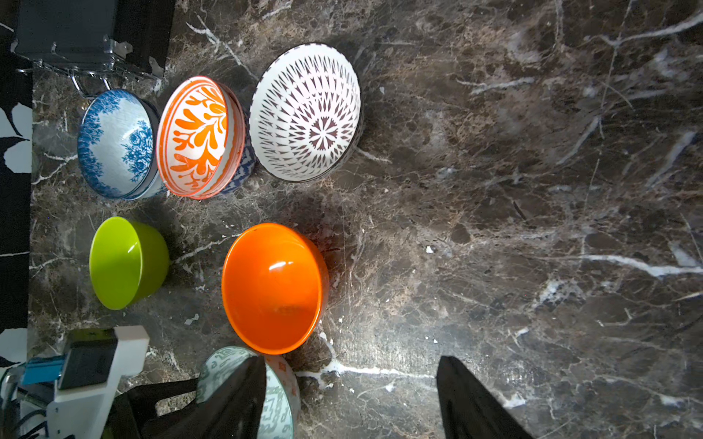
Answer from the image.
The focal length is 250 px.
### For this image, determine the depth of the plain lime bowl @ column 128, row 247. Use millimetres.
363 millimetres

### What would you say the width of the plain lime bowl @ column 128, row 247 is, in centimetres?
11.3 centimetres

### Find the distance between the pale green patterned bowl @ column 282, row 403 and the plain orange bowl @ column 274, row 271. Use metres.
0.117 metres

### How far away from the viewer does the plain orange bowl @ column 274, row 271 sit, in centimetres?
27.1 centimetres

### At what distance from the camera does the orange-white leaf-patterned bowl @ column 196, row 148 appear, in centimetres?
29.6 centimetres

